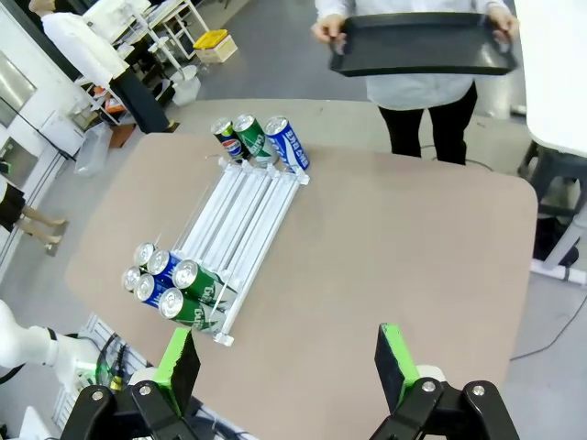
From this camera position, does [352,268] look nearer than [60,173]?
Yes

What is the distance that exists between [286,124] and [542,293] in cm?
130.9

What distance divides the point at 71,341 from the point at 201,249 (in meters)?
0.573

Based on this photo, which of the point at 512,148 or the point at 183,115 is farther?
the point at 183,115

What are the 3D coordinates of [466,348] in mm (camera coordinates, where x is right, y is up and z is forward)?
(263, -184, 442)

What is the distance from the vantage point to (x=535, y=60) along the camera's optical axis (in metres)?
0.641

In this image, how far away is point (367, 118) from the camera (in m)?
1.918

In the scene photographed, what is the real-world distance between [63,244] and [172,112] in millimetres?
1620

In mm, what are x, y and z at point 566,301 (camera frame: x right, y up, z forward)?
(1186, -316, 1085)

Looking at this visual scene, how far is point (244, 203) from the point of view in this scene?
734mm

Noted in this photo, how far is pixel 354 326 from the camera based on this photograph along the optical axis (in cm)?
52.8

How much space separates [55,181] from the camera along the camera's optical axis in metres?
3.348

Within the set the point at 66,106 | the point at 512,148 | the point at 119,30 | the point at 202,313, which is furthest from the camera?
the point at 66,106

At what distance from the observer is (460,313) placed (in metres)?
0.469

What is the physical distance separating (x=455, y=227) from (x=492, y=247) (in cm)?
7.5

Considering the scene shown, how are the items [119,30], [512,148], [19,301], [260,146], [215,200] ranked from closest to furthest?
[260,146] < [215,200] < [512,148] < [119,30] < [19,301]

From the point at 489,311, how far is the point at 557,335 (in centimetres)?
104.7

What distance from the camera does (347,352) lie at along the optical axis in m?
0.511

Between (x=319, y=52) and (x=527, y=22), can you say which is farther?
(x=319, y=52)

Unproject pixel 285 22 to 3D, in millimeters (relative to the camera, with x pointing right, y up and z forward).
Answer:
(-88, 2099, 2952)

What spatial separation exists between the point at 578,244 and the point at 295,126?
1.782 meters

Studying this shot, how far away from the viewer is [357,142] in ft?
6.111

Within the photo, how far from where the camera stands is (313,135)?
2017 mm
